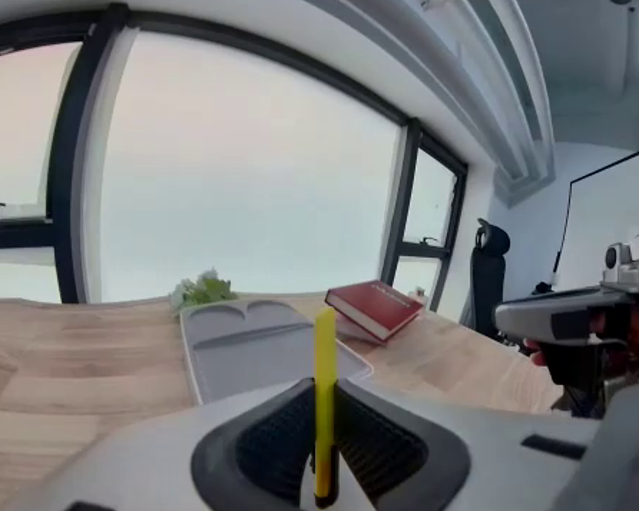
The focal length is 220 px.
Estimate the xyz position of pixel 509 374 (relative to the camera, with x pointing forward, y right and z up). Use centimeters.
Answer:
(34.0, 41.9, -25.0)

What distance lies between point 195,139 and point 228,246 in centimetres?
43.4

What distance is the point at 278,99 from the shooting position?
82.2cm

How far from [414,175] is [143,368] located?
60.36 inches

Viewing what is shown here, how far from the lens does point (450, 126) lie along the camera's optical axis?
117.2 centimetres

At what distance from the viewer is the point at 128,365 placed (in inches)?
9.92

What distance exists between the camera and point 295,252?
102.9 centimetres

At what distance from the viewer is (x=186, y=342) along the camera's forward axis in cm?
22.7

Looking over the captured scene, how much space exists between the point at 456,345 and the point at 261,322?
0.477 m

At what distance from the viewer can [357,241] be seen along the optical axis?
123.3 centimetres

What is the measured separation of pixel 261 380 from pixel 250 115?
93.4cm

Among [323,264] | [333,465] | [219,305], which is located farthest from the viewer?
[323,264]

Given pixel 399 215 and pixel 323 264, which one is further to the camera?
pixel 399 215

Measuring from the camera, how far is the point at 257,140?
819 mm

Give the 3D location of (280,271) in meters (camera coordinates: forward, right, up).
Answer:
(1.004, -0.186, -0.073)

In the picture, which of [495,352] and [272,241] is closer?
[495,352]

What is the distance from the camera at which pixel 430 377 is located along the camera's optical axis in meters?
0.340

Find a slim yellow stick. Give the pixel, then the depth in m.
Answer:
[325, 372], 0.097 m
